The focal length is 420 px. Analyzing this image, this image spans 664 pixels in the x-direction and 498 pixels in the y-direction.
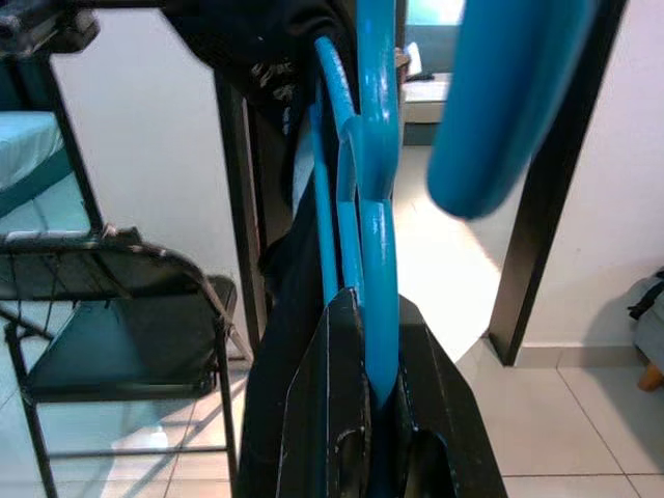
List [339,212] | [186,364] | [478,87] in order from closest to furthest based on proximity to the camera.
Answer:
[478,87] < [339,212] < [186,364]

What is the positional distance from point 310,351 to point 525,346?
1.245m

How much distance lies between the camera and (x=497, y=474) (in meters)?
0.059

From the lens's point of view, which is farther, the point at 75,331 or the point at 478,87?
the point at 75,331

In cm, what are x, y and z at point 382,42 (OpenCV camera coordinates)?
(0.9, -3.5, 7.4)

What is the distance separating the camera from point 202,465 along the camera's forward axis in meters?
0.959

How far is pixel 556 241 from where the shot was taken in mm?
1029

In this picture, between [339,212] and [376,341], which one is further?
[339,212]

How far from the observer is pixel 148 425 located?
1052 millimetres

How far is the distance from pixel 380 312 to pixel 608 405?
1221mm

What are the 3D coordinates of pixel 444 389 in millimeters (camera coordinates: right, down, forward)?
(18, 24, 68)

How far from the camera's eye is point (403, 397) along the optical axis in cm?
6.6

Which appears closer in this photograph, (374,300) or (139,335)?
(374,300)

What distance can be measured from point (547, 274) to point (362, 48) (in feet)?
3.755

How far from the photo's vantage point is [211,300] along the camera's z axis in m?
0.765

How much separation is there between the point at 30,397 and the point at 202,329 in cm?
32.8

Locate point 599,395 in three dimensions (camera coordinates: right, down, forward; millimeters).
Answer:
(669, 384, 1038)

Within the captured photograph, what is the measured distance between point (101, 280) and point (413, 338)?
0.709m

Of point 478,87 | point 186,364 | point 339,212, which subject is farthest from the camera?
point 186,364

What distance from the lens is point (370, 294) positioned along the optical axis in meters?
0.070

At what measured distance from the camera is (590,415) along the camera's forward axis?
0.997m

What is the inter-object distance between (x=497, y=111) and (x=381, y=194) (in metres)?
0.022

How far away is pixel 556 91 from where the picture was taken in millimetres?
64
